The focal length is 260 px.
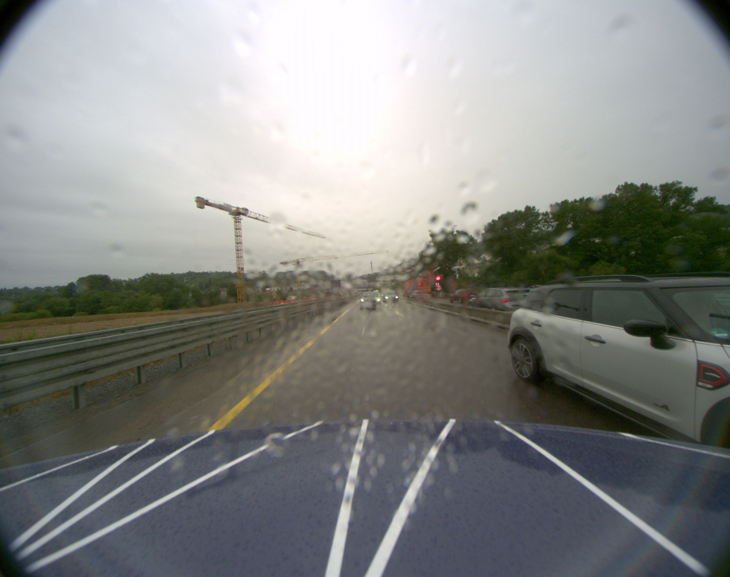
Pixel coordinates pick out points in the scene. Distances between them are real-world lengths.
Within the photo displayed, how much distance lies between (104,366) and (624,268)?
78.7m

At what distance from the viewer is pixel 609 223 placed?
62410mm

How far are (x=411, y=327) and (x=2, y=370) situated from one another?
1012 centimetres

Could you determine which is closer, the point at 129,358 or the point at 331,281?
the point at 129,358

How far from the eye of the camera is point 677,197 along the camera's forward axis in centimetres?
6112

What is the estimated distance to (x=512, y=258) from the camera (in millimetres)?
78472

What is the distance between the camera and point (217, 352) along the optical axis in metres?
8.00

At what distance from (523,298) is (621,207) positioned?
79558 mm

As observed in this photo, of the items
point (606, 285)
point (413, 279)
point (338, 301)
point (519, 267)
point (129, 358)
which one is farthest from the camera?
point (519, 267)

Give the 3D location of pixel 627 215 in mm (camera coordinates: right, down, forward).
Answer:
(59717, -17377, 58564)

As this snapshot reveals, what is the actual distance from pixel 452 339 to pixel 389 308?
13762mm

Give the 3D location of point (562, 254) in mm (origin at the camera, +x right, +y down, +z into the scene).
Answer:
(56927, -10755, 74514)

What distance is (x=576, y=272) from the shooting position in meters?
61.5

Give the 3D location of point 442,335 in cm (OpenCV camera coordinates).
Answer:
(269, 154, 899)

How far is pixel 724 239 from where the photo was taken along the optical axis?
5668 cm

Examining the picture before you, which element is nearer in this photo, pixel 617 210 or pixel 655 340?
pixel 655 340

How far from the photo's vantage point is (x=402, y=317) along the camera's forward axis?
14943 millimetres

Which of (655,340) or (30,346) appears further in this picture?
(30,346)

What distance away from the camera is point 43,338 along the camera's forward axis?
9.80m

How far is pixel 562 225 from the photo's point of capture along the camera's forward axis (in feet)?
214

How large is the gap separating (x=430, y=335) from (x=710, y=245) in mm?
95942

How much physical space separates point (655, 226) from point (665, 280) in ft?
65.5

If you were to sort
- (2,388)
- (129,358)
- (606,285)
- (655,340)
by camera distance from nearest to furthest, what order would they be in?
(655,340)
(2,388)
(129,358)
(606,285)
